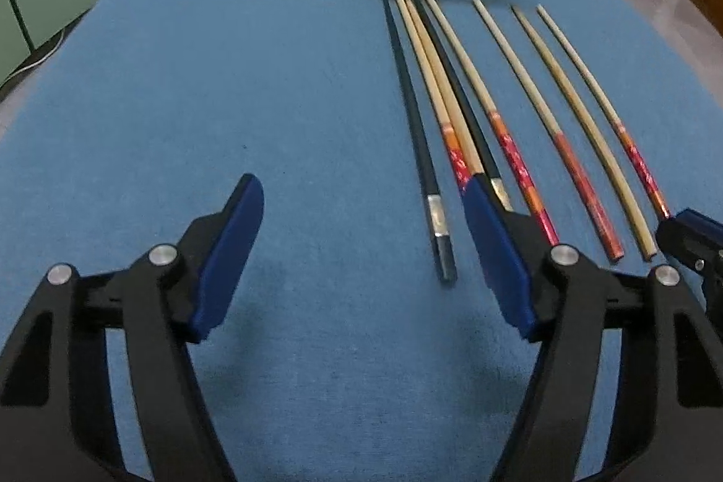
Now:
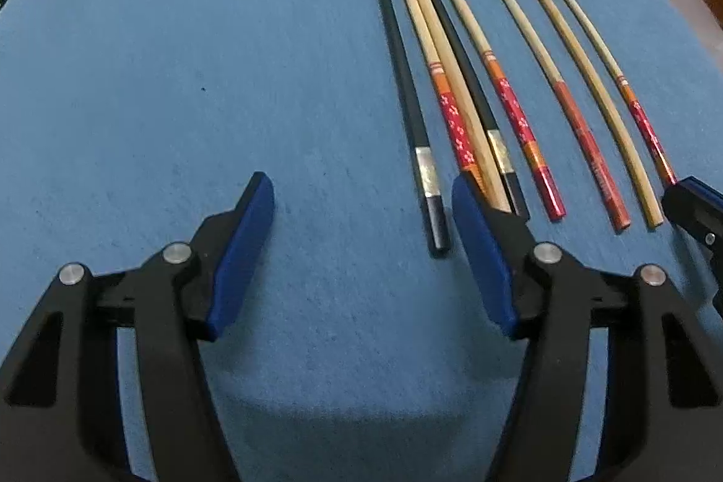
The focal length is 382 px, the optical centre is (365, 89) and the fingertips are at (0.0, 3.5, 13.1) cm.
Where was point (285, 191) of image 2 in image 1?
[314, 229]
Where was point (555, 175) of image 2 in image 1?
[552, 216]
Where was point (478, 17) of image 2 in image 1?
[485, 80]
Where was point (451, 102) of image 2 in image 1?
[459, 156]
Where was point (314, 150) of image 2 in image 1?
[339, 197]
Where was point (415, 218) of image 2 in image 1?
[427, 254]
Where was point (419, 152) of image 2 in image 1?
[431, 199]
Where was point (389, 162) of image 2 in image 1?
[405, 207]
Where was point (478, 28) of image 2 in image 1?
[485, 90]
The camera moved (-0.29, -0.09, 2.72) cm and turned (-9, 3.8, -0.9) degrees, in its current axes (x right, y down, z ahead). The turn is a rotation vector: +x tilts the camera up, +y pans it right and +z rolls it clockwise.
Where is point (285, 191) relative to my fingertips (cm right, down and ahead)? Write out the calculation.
In image 1: (314, 229)
Lens distortion: too large to triangulate
Estimated depth: about 13.0 cm
Right of the camera: about -2.8 cm
Down from the camera: about 3.6 cm
From the fingertips = (right, down, depth) - fingertips = (-2.8, 3.6, 13.0) - (0.0, 3.5, 13.1) = (-2.8, 0.1, -0.1) cm
Between the fingers? maybe
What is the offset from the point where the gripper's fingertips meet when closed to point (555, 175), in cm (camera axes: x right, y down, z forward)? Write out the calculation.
In image 1: (552, 216)
Lens distortion: too large to triangulate
Estimated depth: about 14.4 cm
Right of the camera: about 8.0 cm
Down from the camera: about 3.6 cm
From the fingertips = (right, down, depth) - fingertips = (8.0, 3.6, 14.4) - (0.0, 3.5, 13.1) = (8.0, 0.1, 1.3) cm
Between the fingers? no
